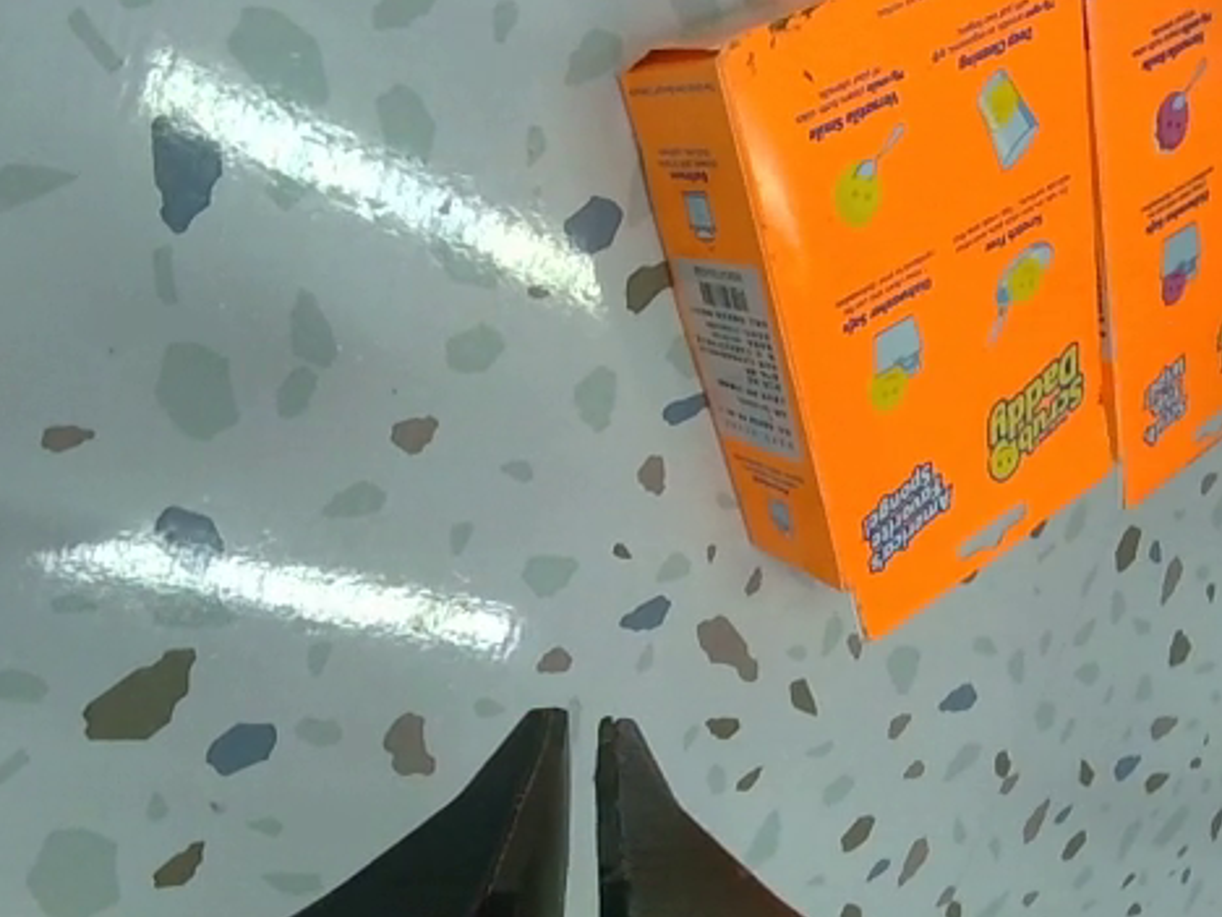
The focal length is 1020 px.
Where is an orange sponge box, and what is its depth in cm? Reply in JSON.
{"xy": [868, 152], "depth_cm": 21.8}
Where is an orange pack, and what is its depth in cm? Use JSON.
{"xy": [1205, 22], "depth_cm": 26.1}
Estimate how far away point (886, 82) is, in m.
0.215
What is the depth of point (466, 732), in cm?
26.3
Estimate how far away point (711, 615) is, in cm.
29.4
